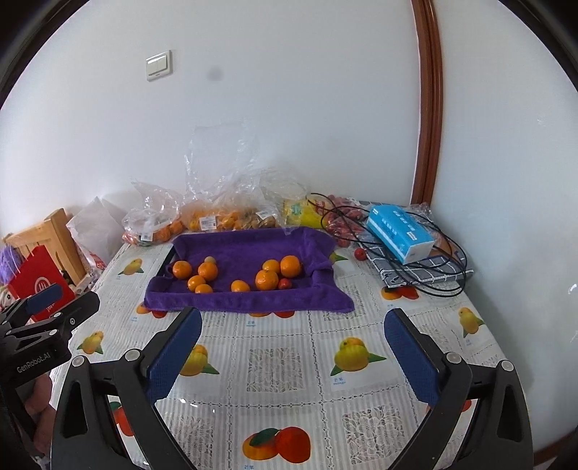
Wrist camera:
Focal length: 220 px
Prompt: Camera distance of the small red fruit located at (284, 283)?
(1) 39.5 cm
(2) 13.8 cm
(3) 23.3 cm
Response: 1

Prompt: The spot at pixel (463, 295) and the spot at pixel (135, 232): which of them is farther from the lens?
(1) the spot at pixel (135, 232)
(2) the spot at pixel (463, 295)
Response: 1

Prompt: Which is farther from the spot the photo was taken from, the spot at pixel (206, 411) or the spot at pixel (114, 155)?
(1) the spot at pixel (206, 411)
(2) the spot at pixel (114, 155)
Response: 2

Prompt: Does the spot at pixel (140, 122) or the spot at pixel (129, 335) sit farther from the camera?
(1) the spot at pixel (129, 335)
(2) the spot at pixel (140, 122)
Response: 2

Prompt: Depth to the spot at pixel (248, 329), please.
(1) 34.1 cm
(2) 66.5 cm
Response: 1

